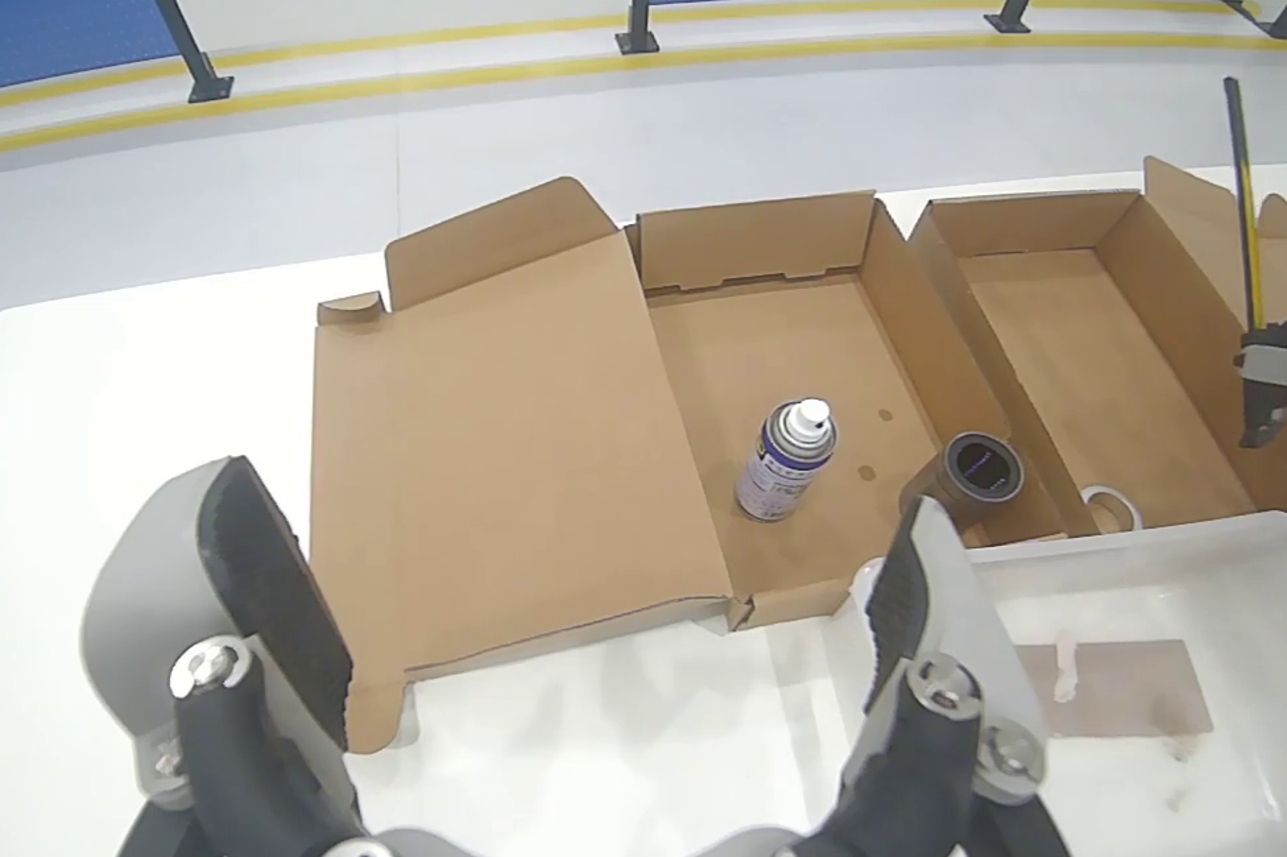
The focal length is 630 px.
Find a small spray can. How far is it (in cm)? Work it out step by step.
Location: (799, 437)
Edges: (757, 443), (817, 473)
Size in the image = sqrt((817 - 757)^2 + (473 - 443)^2) = 67 px
True size ≈ 4.0 cm
Distance = focal length * true size / size in the image = 630 * 4.0 / 67 = 37.6 cm
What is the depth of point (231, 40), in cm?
200.6
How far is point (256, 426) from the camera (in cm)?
49.2
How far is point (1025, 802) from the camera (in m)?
0.078
